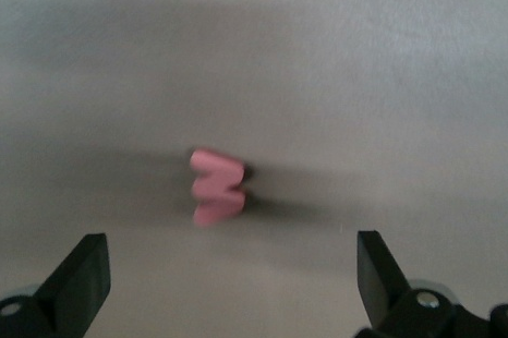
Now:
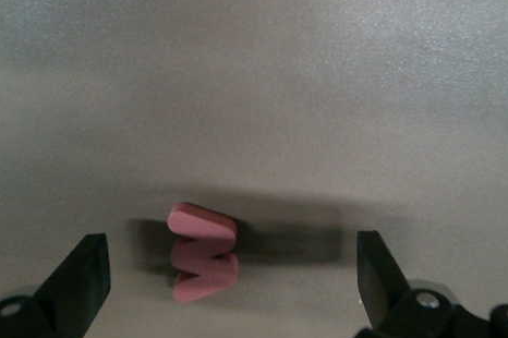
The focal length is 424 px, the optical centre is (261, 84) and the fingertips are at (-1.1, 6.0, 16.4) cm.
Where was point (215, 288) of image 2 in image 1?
[227, 213]
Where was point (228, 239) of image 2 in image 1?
[237, 176]
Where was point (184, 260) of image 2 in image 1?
[202, 191]
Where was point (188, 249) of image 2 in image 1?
[205, 183]
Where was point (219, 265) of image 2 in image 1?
[230, 195]
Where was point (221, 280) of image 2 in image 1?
[232, 206]
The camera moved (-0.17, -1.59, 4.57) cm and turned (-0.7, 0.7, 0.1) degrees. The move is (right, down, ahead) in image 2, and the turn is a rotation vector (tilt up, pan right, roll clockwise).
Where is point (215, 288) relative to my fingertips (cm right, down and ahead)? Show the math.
Same point in image 1: (227, 213)
Lens distortion: small
Corrected for the turn = (227, 213) rotated by (0.7, -0.7, -0.1) degrees = (222, 208)
Disparity in y = 208 − 288 = -80 px
Pixels from centre = 208 − 84 = 124 px
Depth = (focal length × move down − pixels from centre × move ahead) ÷ disparity = (424 × (-1.59) − 124 × 4.57) ÷ (-80) = (-674.16 − 566.68) ÷ (-80) = -1240.84 ÷ (-80) = 15.5 cm
Right of the camera = (x − centre x) × depth ÷ focal length = (215 − 261) × 15.5 ÷ 424 = -1.7 cm
Down from the camera = (y − centre y) × depth ÷ focal length = (288 − 84) × 15.5 ÷ 424 = 7.5 cm
Offset = (right, down, depth) − fingertips = (-1.7, 7.5, 15.5) − (-1.1, 6.0, 16.4) = (-0.6, 1.5, -0.9) cm
If I closed now, would that point be between the fingertips? maybe
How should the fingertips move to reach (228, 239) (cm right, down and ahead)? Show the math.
Same point in image 1: (237, 176)
Lens distortion: small
Corrected for the turn = (237, 176) rotated by (0.7, -0.7, -0.1) degrees = (232, 171)
Disparity in y = 171 − 239 = -68 px
Pixels from centre = 171 − 84 = 87 px
Depth = (focal length × move down − pixels from centre × move ahead) ÷ disparity = (424 × (-1.59) − 87 × 4.57) ÷ (-68) = (-674.16 − 397.59) ÷ (-68) = -1071.75 ÷ (-68) = 15.8 cm
Right of the camera = (x − centre x) × depth ÷ focal length = (228 − 261) × 15.8 ÷ 424 = -1.2 cm
Down from the camera = (y − centre y) × depth ÷ focal length = (239 − 84) × 15.8 ÷ 424 = 5.8 cm
Offset = (right, down, depth) − fingertips = (-1.2, 5.8, 15.8) − (-1.1, 6.0, 16.4) = (-0.1, -0.2, -0.6) cm
If I closed now, would that point be between the fingertips? yes
